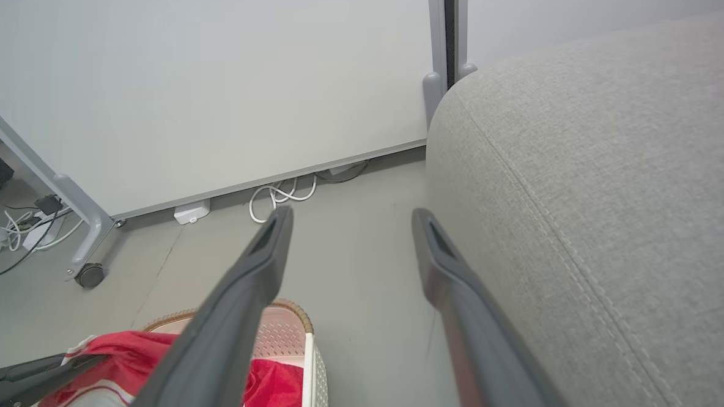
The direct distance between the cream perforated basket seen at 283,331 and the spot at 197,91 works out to 0.524 m.
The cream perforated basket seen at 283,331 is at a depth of 0.427 m.
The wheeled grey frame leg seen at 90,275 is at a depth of 0.718 m.
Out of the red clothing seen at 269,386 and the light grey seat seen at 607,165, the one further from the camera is the red clothing.
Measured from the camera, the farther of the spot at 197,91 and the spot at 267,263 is the spot at 197,91.
